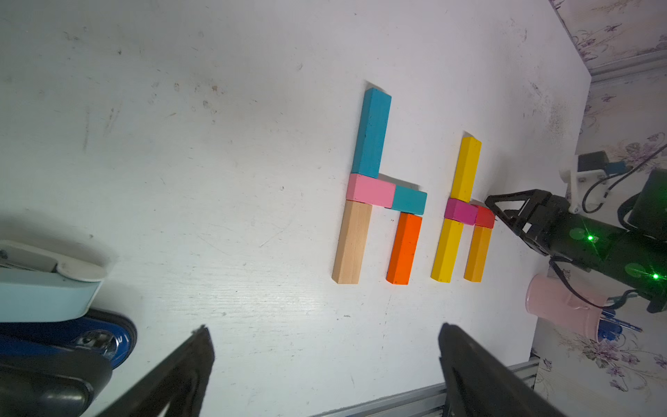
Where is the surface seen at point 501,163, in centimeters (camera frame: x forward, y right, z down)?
(42.4, 31.1, -7.3)

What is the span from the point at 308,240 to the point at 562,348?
781 mm

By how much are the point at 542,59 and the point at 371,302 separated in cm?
55.2

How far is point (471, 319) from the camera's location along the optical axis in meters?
0.437

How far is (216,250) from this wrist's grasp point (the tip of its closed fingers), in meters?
0.154

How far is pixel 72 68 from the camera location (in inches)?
6.06

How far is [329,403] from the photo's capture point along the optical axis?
29.4 cm

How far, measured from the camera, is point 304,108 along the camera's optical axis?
234mm

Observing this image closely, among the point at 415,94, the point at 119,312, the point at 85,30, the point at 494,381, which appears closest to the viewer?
the point at 494,381

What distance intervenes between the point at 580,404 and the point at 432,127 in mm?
763

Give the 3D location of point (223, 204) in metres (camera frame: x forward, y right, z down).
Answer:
(0.208, -0.095, -0.002)

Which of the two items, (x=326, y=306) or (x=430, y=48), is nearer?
(x=326, y=306)

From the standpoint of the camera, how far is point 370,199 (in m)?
0.269

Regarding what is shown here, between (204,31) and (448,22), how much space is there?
0.309 meters

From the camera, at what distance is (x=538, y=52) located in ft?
1.460

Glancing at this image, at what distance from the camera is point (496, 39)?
374mm

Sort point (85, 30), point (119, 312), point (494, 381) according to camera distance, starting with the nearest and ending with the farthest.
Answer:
point (494, 381) → point (85, 30) → point (119, 312)

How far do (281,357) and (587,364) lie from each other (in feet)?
2.528

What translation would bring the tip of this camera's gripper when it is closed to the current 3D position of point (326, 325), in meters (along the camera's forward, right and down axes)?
(0.183, -0.005, 0.083)

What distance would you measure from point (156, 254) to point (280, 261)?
0.104 m

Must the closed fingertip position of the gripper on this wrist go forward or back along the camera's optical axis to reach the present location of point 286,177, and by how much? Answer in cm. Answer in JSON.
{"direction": "forward", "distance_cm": 13.8}

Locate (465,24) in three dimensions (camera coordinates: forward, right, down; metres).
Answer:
(0.334, 0.194, -0.244)

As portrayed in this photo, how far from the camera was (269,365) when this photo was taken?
0.248 meters

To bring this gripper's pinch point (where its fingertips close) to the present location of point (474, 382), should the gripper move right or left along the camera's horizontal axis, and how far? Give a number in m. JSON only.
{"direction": "right", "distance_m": 0.047}

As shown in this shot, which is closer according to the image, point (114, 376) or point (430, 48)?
point (114, 376)

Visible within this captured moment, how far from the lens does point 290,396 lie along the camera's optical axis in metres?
0.265

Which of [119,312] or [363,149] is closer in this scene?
[119,312]
